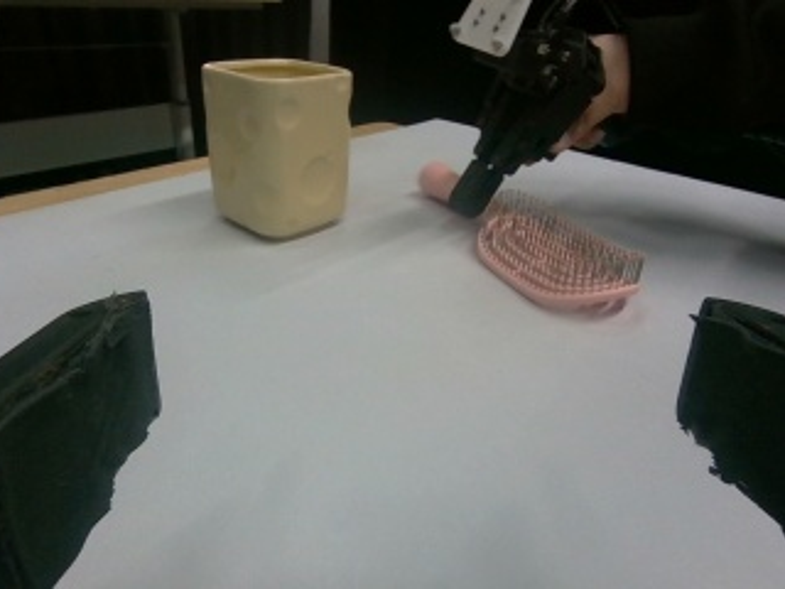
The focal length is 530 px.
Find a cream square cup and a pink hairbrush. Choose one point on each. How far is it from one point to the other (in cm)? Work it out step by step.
Cream square cup: pixel (275, 99), depth ≈ 32.6 cm
Pink hairbrush: pixel (572, 271), depth ≈ 34.8 cm
Difference in the image plane ≈ 21.7 cm
Depth difference = 34.8 - 32.6 = 2.2 cm
Straight-line distance = sqrt(difference in the image plane^2 + depth difference^2) = sqrt(21.7^2 + 2.2^2) = 21.8 cm
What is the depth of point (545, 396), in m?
0.25
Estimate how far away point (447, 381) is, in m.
0.26
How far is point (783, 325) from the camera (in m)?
0.07
